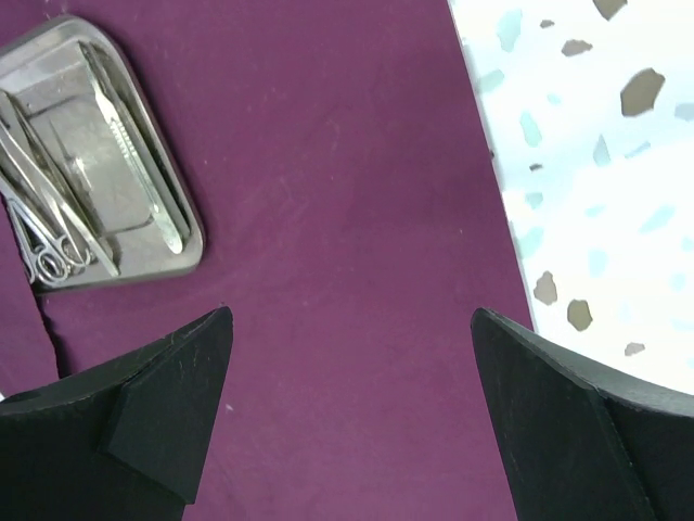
fingertip plane to the maroon cloth at (319, 119) ... 123 millimeters
required lateral move for the maroon cloth at (319, 119) ... left
